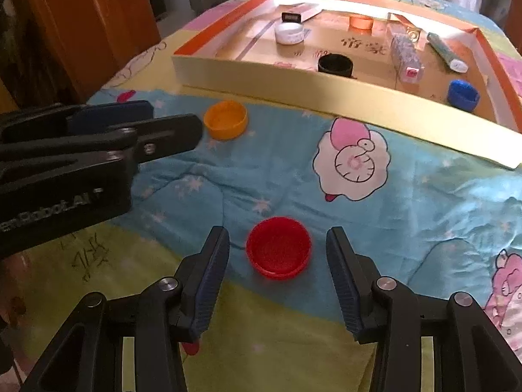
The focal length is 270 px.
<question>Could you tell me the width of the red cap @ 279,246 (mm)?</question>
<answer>approx. 32 mm</answer>
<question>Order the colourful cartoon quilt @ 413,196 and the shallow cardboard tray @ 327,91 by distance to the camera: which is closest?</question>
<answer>the colourful cartoon quilt</answer>
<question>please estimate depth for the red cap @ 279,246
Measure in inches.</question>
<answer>approx. 5.0 in</answer>
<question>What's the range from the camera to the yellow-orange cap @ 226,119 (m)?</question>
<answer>approx. 0.181 m</answer>
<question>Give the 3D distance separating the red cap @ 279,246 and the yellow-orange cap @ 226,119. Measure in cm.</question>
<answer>approx. 9.8 cm</answer>
